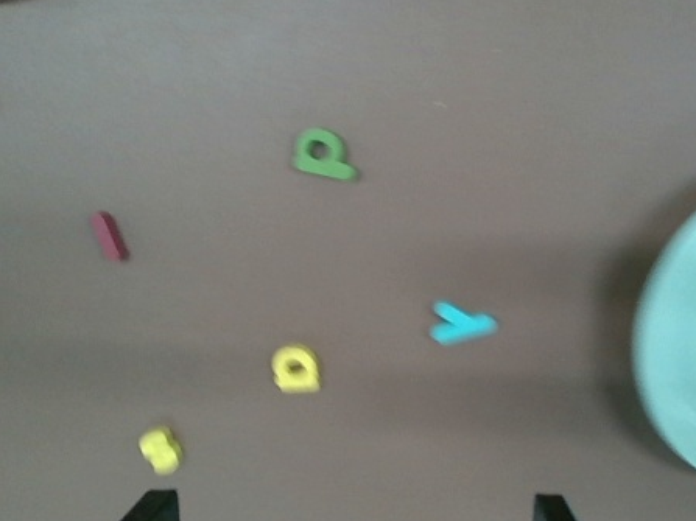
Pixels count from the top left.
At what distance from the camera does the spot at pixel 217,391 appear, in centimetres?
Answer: 37.5 centimetres
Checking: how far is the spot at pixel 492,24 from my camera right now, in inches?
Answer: 12.4 inches
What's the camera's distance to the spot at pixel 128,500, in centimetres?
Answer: 39.8 centimetres
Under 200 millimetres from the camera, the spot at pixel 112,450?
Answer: Nope
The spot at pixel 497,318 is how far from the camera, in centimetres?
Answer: 34.6 centimetres
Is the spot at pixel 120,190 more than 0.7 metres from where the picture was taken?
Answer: Nope
